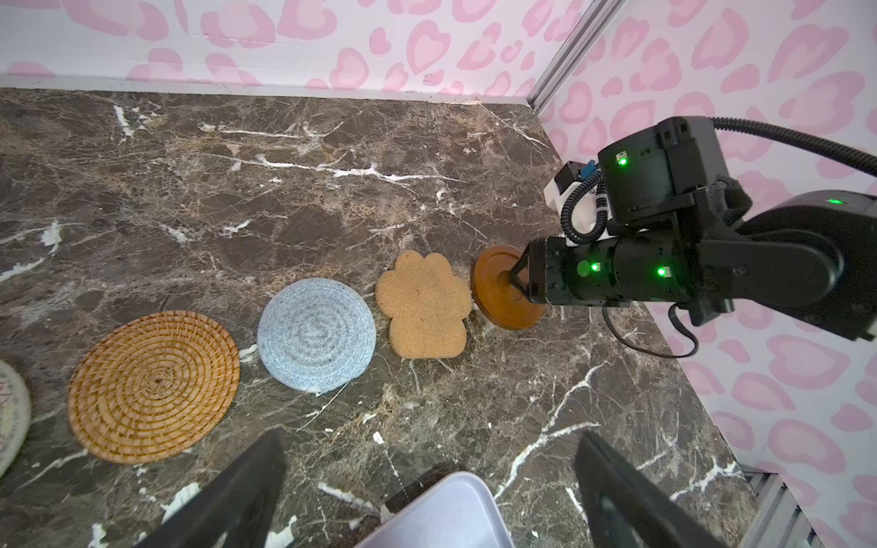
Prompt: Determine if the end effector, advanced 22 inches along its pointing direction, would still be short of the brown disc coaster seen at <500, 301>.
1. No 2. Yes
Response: 1.

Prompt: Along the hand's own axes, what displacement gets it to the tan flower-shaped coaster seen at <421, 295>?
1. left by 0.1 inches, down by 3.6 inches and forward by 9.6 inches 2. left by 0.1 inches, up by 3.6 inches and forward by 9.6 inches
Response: 1.

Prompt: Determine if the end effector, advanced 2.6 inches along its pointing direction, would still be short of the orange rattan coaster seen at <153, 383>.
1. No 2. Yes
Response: 2.

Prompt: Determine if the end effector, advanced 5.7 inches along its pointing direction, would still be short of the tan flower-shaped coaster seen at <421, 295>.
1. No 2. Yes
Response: 2.

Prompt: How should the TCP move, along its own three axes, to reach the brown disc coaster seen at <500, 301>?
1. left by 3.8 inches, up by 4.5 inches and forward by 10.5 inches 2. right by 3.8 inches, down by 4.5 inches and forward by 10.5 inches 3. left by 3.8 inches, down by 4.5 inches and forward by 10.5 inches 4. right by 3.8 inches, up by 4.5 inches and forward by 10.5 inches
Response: 2.

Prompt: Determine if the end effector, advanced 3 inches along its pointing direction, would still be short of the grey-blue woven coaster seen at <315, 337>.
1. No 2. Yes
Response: 2.

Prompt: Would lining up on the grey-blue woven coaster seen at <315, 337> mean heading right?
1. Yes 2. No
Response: 2.

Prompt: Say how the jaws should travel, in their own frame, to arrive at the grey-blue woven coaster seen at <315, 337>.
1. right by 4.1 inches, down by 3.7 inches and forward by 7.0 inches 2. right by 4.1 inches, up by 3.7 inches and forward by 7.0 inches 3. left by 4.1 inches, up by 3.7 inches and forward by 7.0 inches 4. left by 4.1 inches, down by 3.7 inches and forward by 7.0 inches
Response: 4.

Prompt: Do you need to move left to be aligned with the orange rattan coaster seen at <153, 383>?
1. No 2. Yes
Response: 2.

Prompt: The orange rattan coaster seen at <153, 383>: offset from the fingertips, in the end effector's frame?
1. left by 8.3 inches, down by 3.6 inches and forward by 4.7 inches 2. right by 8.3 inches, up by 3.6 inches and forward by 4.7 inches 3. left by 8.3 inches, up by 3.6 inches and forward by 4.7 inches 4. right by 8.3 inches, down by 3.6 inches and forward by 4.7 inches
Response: 1.

